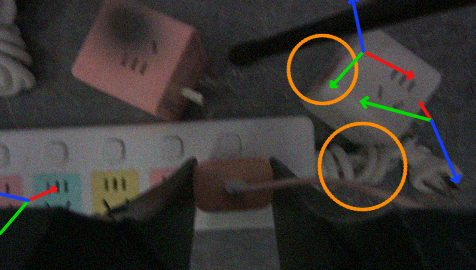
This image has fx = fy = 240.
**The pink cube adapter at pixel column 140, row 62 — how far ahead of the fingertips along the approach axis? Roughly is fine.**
2 inches

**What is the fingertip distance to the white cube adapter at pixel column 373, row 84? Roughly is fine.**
4 inches

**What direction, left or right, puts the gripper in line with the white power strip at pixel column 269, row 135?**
right

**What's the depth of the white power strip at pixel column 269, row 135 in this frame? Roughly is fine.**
7 inches

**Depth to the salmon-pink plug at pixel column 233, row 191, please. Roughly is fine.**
5 inches

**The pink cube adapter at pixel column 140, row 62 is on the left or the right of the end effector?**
left

